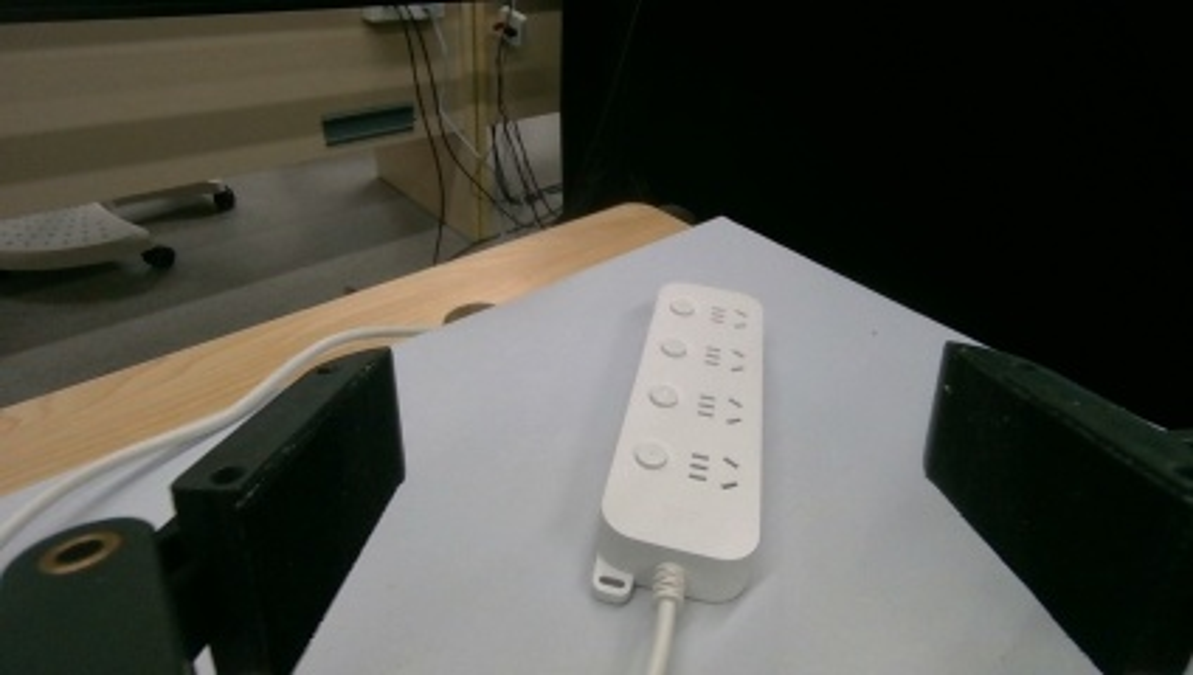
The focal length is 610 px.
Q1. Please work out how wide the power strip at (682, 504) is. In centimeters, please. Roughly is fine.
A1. 7 cm

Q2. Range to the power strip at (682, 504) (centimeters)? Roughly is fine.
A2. 26 cm

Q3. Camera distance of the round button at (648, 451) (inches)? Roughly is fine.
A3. 11 in

